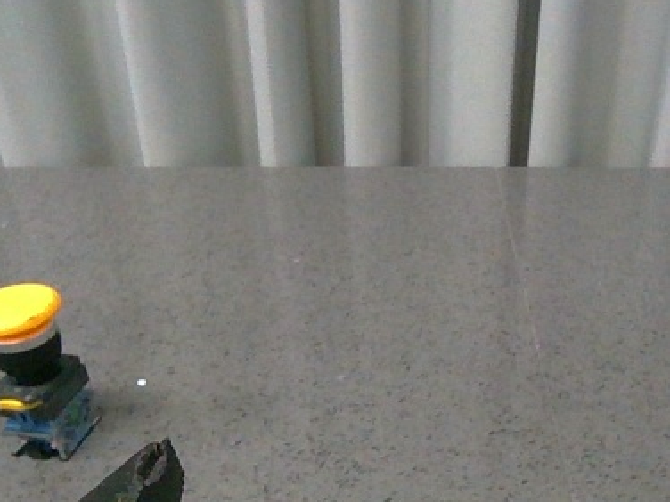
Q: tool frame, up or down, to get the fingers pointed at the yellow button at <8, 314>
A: down
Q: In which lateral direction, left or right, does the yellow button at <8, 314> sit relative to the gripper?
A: left
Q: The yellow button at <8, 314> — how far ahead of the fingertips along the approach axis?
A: 18.1 cm
